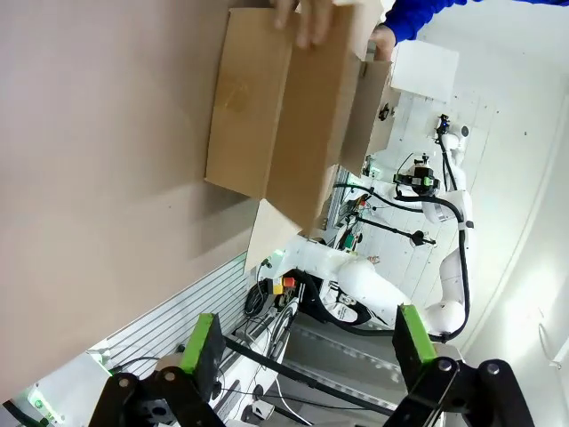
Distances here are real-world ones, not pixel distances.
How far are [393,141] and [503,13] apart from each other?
1866 millimetres

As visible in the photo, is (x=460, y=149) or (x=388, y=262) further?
(x=388, y=262)

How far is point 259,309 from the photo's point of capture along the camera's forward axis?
1.220m

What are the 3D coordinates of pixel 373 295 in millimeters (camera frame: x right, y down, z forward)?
(259, 224, 893)

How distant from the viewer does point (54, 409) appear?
0.360 meters

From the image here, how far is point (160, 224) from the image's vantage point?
0.405 m

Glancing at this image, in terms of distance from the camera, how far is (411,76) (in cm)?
196.1

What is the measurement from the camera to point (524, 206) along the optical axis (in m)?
2.723

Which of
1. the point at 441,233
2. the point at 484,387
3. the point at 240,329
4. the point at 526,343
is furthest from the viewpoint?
the point at 441,233

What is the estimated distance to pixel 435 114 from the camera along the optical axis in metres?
2.921

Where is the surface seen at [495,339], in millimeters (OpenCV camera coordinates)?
(2382, 1365, 2915)

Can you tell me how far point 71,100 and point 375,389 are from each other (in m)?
3.528

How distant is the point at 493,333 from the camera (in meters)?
3.005

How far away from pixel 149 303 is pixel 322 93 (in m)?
0.368

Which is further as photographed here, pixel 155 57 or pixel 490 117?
pixel 490 117

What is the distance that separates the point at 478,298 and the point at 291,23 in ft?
12.801

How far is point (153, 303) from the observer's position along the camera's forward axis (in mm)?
441

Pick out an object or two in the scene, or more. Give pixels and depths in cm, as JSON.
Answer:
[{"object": "box", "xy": [268, 116], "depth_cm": 38.4}, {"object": "brown table", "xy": [108, 178], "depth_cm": 30.5}]
